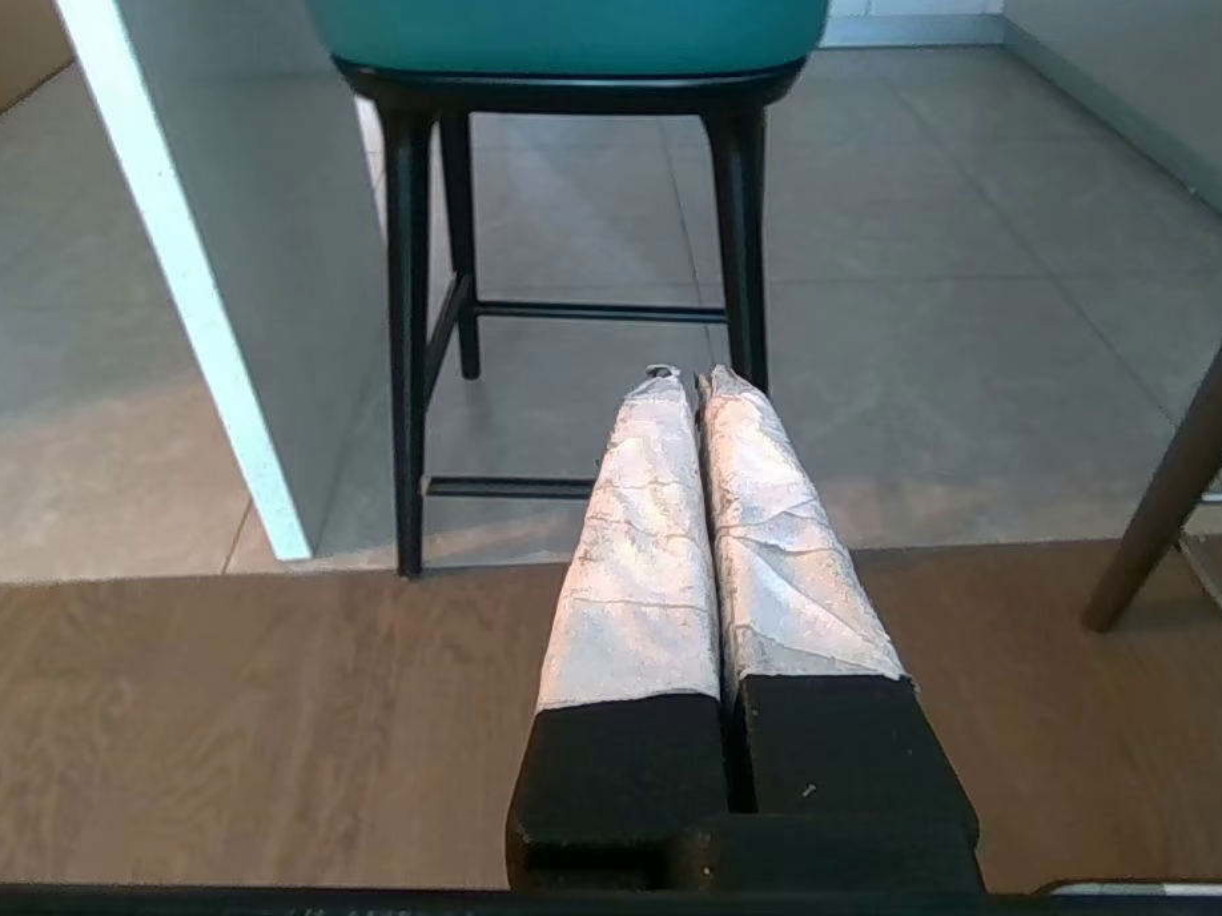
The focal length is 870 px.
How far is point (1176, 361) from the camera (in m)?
1.262
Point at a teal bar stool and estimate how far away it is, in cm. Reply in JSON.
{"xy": [515, 35], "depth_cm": 57.1}
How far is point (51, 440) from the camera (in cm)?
114.1
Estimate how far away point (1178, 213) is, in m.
1.620
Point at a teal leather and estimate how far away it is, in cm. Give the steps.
Location: (462, 15)
Edge pixels: (313, 17), (824, 17)
Apparent span = 824 - 313 = 511 px
True span ≈ 35.4 cm
Depth = focal length × true span / apparent span = 870 × 35.4 / 511 = 60.3 cm
